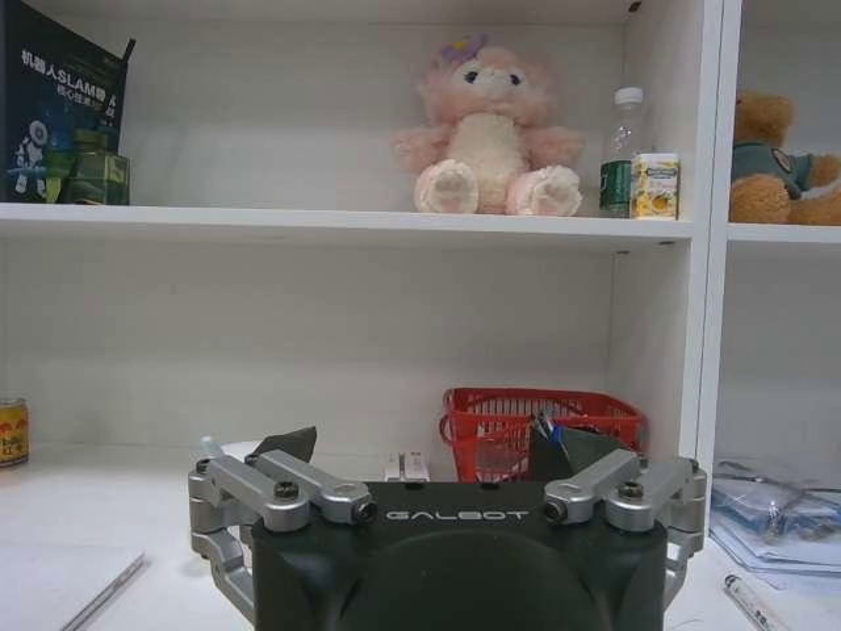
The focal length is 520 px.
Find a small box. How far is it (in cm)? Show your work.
Pixel: (655, 189)
Endpoints: (631, 186), (678, 186)
Size in pixels = 678 - 631 = 47 px
Physical size ~ 5.0 cm
Distance from the camera = focal length * physical size / size in pixels = 520 * 5.0 / 47 = 55.3 cm
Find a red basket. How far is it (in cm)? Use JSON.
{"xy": [486, 421], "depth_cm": 62.1}
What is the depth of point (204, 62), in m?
0.790
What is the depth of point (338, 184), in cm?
79.3
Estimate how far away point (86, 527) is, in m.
0.547
